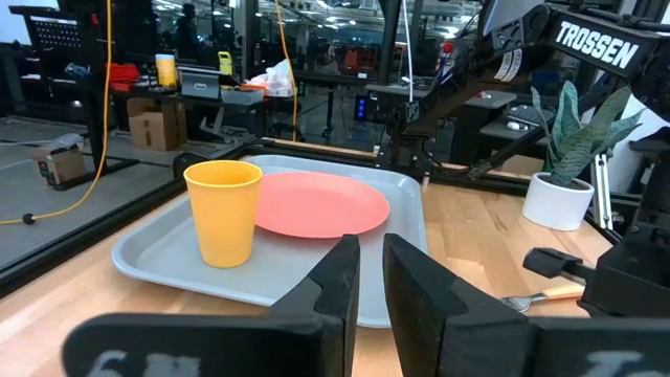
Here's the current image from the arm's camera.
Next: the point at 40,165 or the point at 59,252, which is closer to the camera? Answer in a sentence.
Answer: It looks like the point at 59,252 is nearer.
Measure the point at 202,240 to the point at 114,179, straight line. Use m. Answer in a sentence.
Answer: They're about 2.64 meters apart.
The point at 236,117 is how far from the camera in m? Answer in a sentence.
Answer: It's 2.94 meters away.
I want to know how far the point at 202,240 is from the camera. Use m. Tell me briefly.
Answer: Somewhere near 0.38 meters.
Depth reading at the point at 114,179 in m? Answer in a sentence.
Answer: That's 2.52 meters.
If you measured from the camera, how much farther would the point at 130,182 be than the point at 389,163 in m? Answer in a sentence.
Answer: Depth difference is 1.77 meters.
